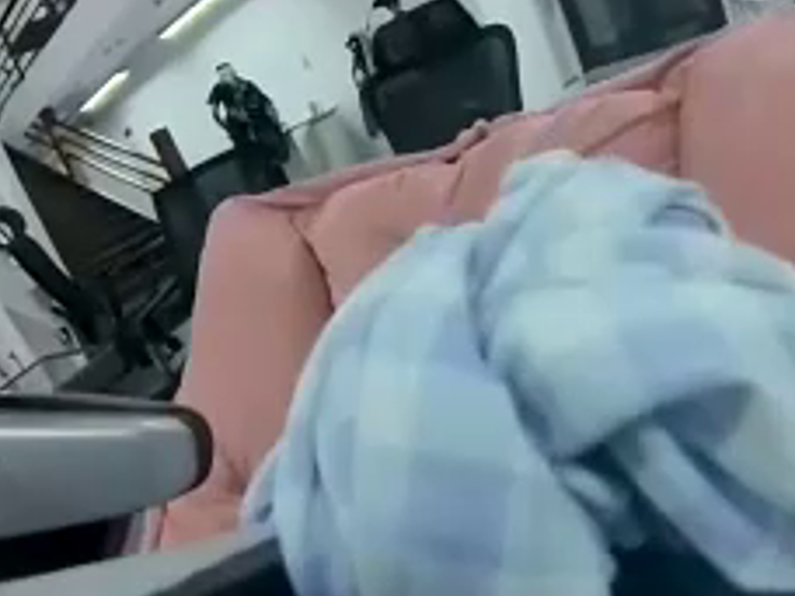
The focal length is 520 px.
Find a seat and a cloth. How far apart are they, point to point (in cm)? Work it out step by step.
Seat: at (448, 74), depth ~ 167.2 cm
Cloth: at (570, 378), depth ~ 7.3 cm
Gap in the image plane ~ 69.7 cm
Depth gap = 167.2 - 7.3 = 159.9 cm
Total distance = sqrt(gap in the image plane**2 + depth gap**2) = sqrt(69.7**2 + 159.9**2) = 174.4 cm
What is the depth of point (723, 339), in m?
0.071
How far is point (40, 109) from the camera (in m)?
5.389
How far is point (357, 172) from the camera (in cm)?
57.0
